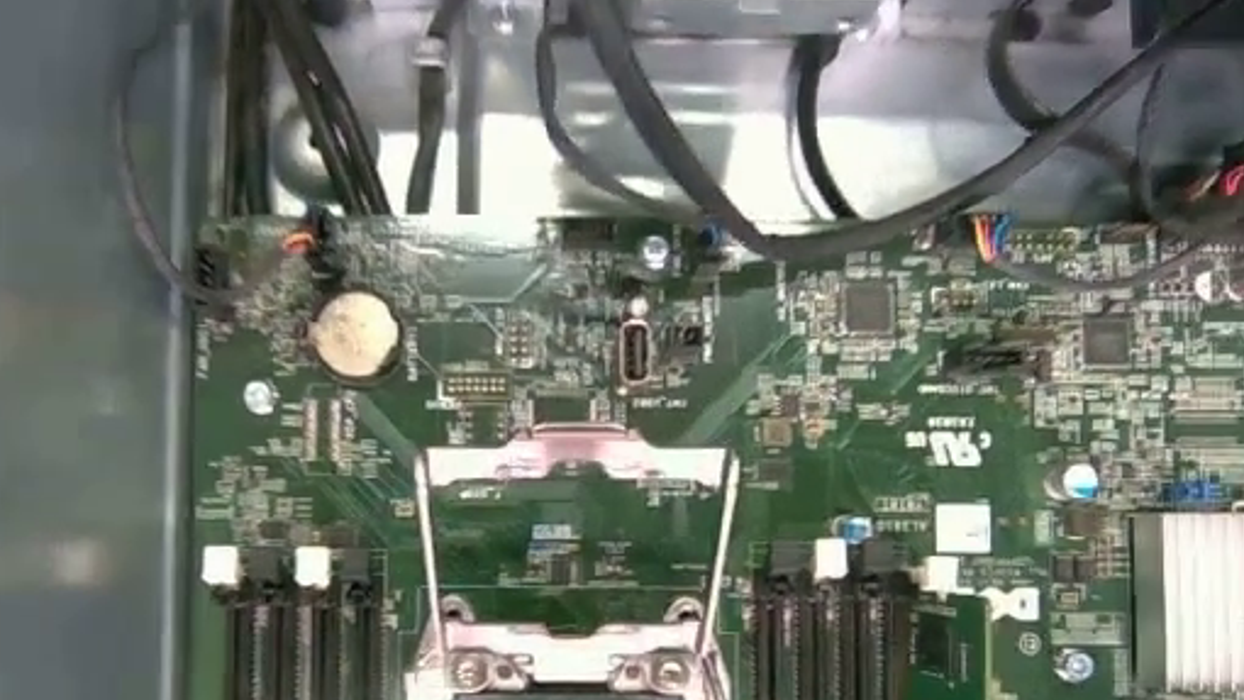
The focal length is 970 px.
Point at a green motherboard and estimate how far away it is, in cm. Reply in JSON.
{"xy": [874, 476], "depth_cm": 23.1}
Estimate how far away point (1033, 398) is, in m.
0.232
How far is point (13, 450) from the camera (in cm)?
15.8
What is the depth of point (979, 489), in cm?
23.1
